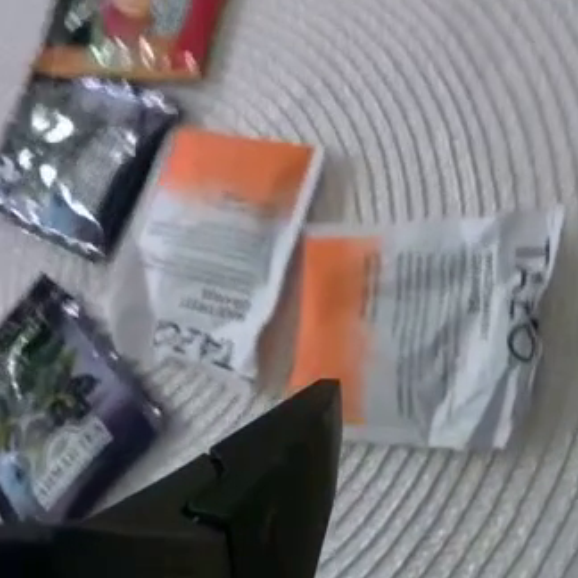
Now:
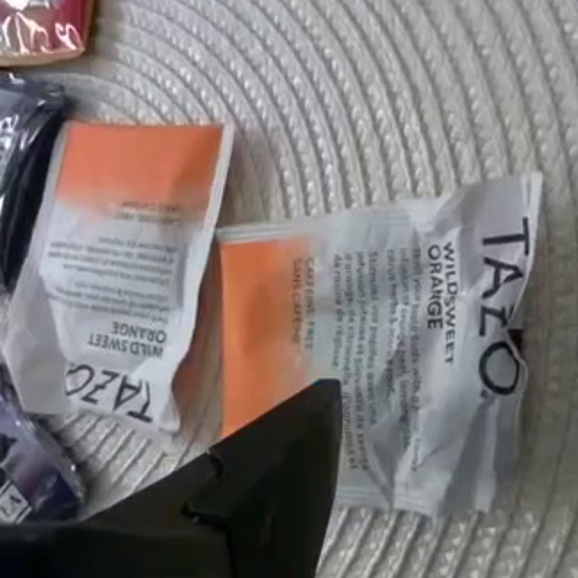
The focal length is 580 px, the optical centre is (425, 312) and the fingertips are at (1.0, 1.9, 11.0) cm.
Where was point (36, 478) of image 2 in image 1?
[118, 413]
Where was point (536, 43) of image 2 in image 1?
[563, 118]
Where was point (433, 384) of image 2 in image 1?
[469, 353]
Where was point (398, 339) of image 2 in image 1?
[445, 319]
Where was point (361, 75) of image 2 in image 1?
[429, 124]
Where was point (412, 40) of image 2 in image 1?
[471, 103]
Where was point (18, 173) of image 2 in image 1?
[126, 165]
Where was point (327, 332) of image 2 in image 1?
[388, 310]
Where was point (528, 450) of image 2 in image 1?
[537, 406]
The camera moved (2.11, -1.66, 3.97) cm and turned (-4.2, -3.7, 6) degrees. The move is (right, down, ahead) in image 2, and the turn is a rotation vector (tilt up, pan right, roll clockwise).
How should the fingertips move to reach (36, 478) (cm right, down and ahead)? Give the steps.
Match in image 1: (118, 413)
Lens distortion: small
With the camera's turn undone = (118, 413) rotated by (4.2, 3.7, -6) degrees = (177, 396)
Parallax in x = 177 - 36 = 141 px
Pixels from centre = 177 - 425 = -248 px
Depth = (focal length * move right - pixels from centre * move ahead) / parallax = (580 * 2.11 - (-248) * 3.97) / 141 = (1223.8 - (-984.56)) / 141 = 2208.36 / 141 = 15.7 cm
Right of the camera = (x - centre x) * depth / focal length = (36 - 425) * 15.7 / 580 = -10.5 cm
Down from the camera = (y - centre y) * depth / focal length = (478 - 312) * 15.7 / 580 = 4.5 cm
From the fingertips = (right, down, depth) - fingertips = (-10.5, 4.5, 15.7) - (1.0, 1.9, 11.0) = (-11.5, 2.6, 4.7) cm
Would closing now pinch that exact spot? no
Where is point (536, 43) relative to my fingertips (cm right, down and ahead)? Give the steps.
Match in image 1: (563, 118)
Lens distortion: small
With the camera's turn undone = (563, 118) rotated by (4.2, 3.7, -6) degrees = (583, 50)
Parallax in x = 583 - 536 = 47 px
Pixels from centre = 583 - 425 = 158 px
Depth = (focal length * move right - pixels from centre * move ahead) / parallax = (580 * 2.11 - 158 * 3.97) / 47 = (1223.8 - 627.26) / 47 = 596.54 / 47 = 12.7 cm
Right of the camera = (x - centre x) * depth / focal length = (536 - 425) * 12.7 / 580 = 2.4 cm
Down from the camera = (y - centre y) * depth / focal length = (43 - 312) * 12.7 / 580 = -5.9 cm
From the fingertips = (right, down, depth) - fingertips = (2.4, -5.9, 12.7) - (1.0, 1.9, 11.0) = (1.4, -7.8, 1.7) cm
Would closing now pinch that exact spot? no
